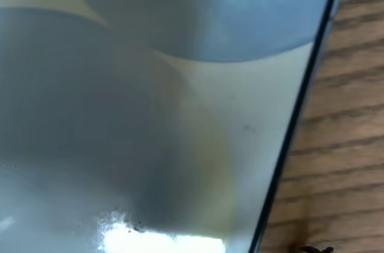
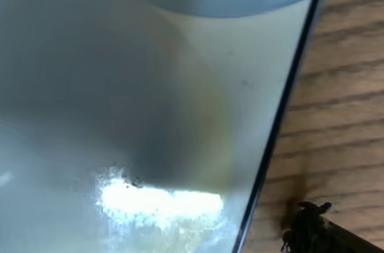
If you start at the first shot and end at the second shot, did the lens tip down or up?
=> down
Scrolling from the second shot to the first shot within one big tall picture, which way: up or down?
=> up
